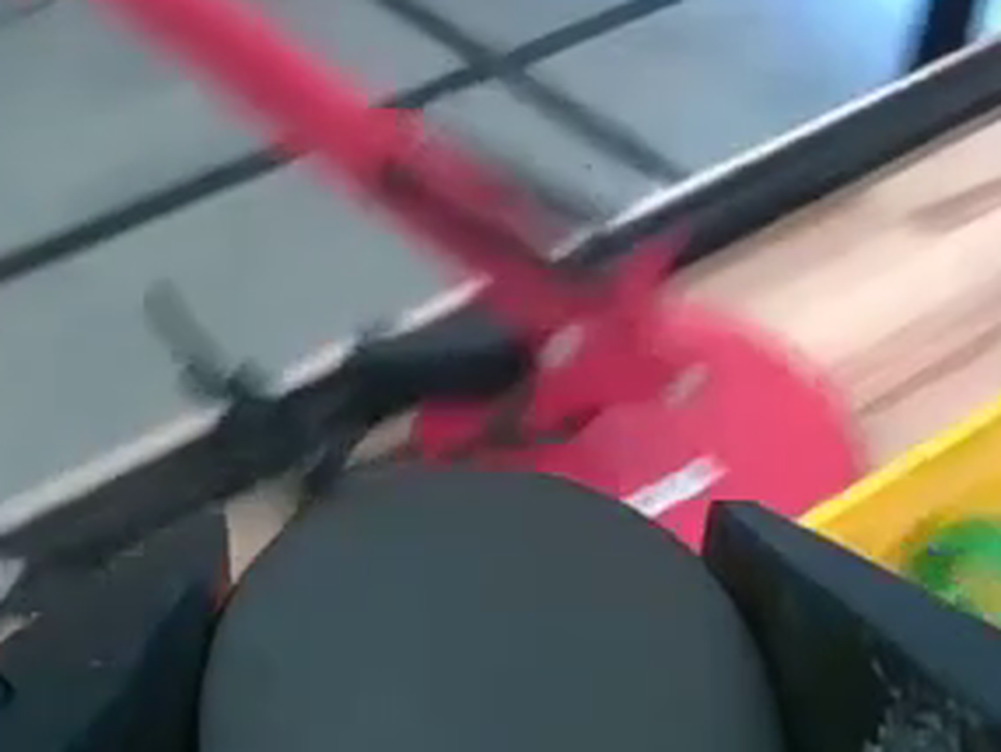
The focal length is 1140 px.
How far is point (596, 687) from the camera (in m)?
0.08
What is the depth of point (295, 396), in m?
0.39
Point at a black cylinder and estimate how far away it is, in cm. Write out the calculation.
Location: (491, 715)
Edges: (201, 720), (775, 720)
Apparent span = 775 - 201 = 574 px
Real span: about 4.2 cm
Distance from the camera = focal length * real span / apparent span = 1140 * 4.2 / 574 = 8.3 cm
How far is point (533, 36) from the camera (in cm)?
237.8
